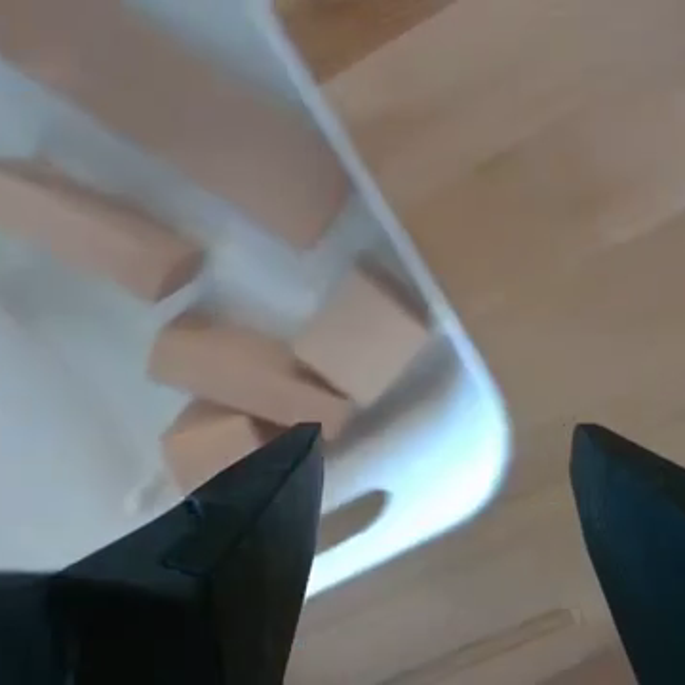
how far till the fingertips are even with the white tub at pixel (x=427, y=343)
3.9 in.
